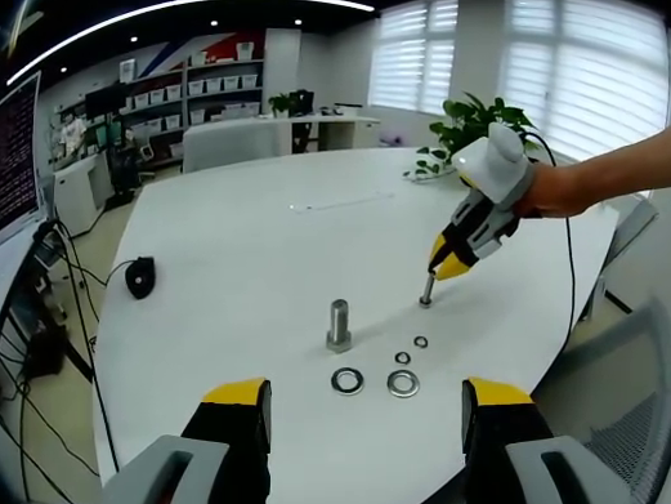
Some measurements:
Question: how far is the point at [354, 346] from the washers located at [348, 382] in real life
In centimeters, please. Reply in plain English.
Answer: Around 5.3 centimeters.

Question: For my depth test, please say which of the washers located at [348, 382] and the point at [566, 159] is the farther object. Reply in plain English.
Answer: The point at [566, 159] sits farther back.

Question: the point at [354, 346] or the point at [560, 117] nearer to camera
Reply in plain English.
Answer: The point at [354, 346], I think.

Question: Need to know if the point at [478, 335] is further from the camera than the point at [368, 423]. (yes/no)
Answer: Yes

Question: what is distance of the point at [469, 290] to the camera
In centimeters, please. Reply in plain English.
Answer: It's about 41.3 centimeters away.

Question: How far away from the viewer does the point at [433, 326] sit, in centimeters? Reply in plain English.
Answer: It's roughly 34.7 centimeters from the lens.

